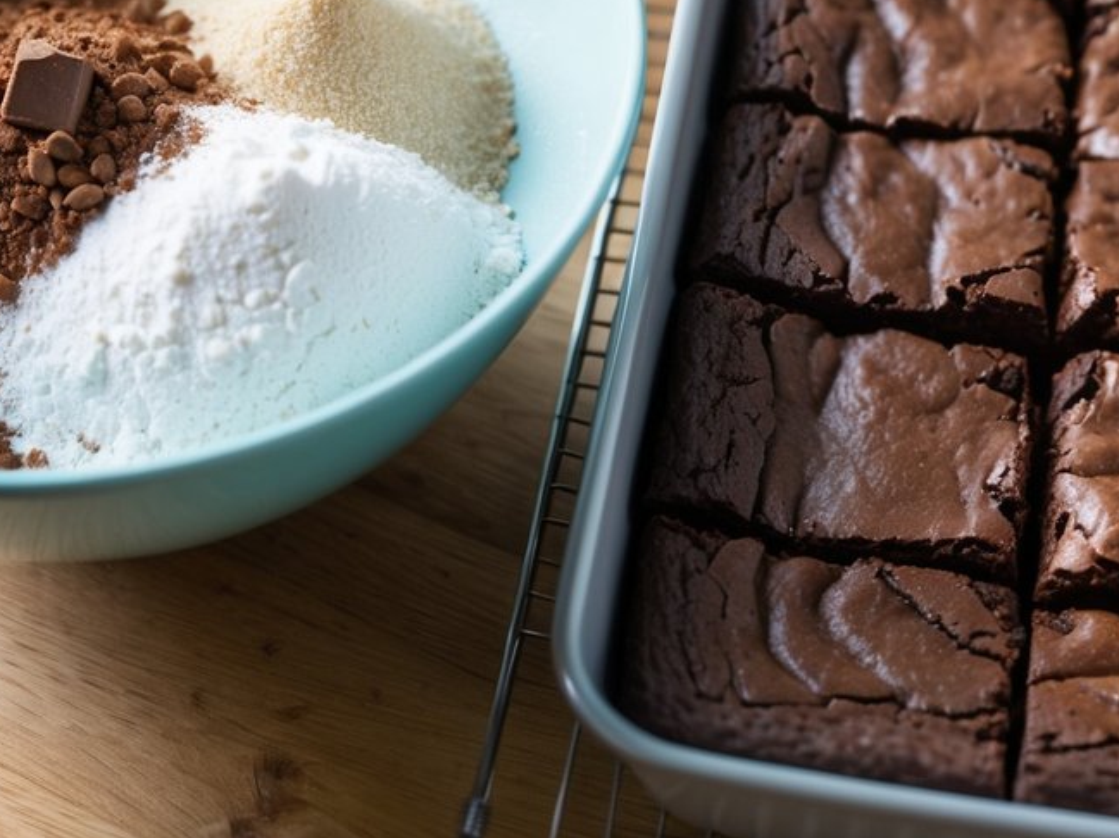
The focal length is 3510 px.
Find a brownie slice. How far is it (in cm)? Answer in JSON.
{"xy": [821, 662], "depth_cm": 64.9}
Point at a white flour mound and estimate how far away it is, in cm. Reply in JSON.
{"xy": [238, 293], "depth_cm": 65.0}
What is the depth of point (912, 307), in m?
0.704
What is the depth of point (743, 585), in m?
0.660
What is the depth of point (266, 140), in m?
0.665
